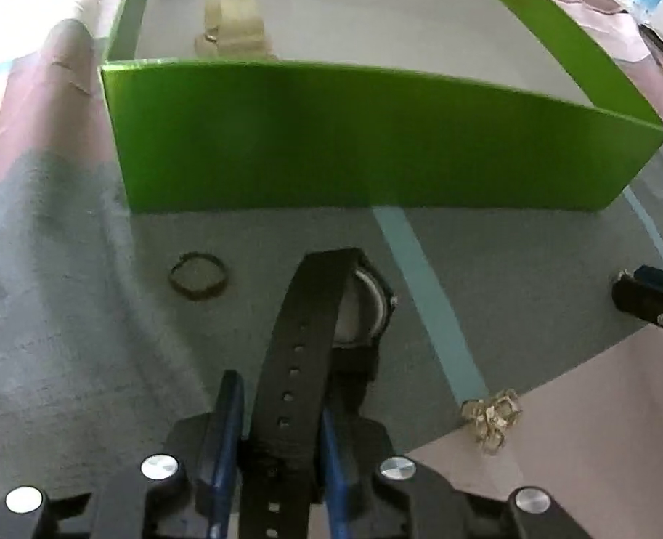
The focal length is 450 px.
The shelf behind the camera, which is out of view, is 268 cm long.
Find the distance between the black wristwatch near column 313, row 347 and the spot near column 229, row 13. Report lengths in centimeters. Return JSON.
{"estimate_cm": 16.4}
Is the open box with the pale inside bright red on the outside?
No, it's green.
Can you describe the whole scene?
A black gripper is closed around the strap of a dark watch above a cloth with grey, pink and blue-green areas. A small ring and a shiny gold-coloured ornament lie nearby, and an open box stands behind them with a cream strap inside.
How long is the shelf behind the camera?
The shelf behind the camera is 268 cm long.
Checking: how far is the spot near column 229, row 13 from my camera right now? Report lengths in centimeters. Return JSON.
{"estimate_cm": 18.3}
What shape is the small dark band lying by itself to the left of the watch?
It is a round ring with an open middle.
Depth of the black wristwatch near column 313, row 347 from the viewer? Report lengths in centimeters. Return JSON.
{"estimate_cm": 10.9}
